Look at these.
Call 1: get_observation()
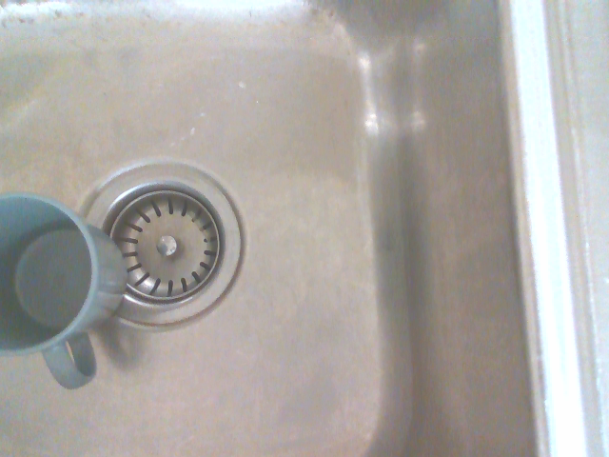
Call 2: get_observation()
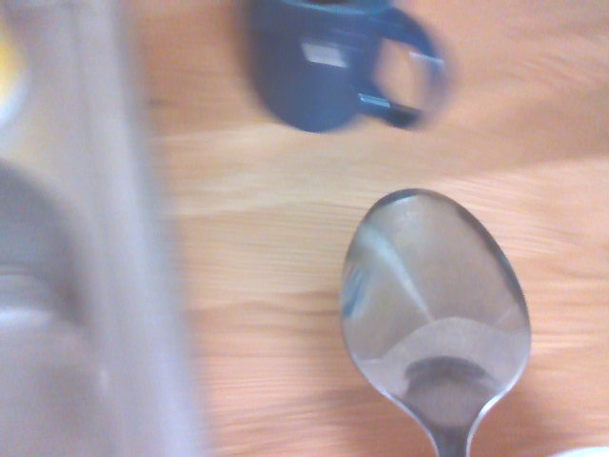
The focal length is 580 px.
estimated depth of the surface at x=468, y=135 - 14 inches
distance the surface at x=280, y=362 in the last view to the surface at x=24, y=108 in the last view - 8 inches
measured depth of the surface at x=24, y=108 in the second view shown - 13 inches
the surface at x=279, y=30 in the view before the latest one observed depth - 15 inches
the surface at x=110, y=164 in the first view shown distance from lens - 14 inches
